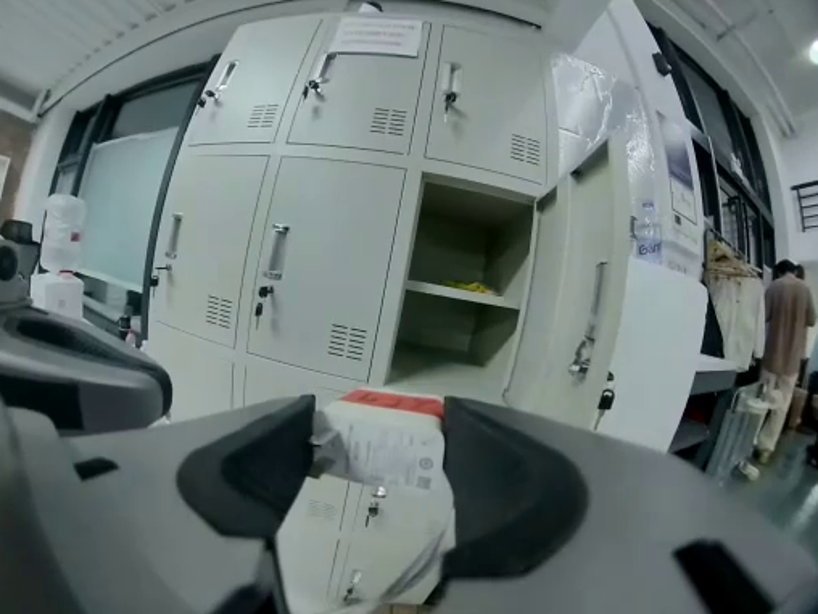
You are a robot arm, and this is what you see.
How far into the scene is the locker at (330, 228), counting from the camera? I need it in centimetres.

roughly 45.7 cm

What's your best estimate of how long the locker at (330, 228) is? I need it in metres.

roughly 0.416 m

